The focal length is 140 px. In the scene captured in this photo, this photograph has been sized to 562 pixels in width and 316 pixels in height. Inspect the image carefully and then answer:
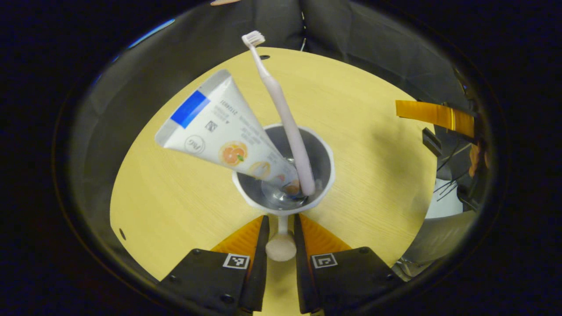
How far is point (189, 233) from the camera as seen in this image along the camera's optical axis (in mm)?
175

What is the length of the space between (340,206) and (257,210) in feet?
0.391

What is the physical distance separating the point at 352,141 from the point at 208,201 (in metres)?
0.264

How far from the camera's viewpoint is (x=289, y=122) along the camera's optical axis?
10.8cm

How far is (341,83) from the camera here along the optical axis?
27.7 cm

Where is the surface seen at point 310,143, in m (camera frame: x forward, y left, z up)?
(0.132, -0.029, 0.019)

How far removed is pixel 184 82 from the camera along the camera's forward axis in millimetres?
340

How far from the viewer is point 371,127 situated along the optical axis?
0.223m

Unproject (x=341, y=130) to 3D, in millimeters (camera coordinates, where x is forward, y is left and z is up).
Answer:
(225, -107, 61)

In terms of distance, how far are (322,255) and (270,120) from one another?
24.0cm

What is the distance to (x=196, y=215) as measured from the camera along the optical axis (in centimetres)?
18.8

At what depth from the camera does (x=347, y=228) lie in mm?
165

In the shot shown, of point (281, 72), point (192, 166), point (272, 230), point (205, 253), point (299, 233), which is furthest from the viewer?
point (281, 72)

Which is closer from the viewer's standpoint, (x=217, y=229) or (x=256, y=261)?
(x=256, y=261)

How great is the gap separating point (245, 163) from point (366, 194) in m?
0.191

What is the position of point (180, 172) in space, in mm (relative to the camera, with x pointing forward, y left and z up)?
(222, 195, -26)

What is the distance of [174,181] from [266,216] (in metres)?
0.209

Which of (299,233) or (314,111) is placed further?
(314,111)

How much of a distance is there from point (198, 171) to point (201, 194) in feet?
0.159

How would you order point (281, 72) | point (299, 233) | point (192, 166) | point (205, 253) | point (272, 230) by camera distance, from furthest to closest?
point (281, 72) > point (192, 166) > point (272, 230) > point (299, 233) > point (205, 253)

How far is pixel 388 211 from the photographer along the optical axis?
167 millimetres

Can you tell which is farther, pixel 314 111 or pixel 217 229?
pixel 314 111

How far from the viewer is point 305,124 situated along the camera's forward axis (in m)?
0.236
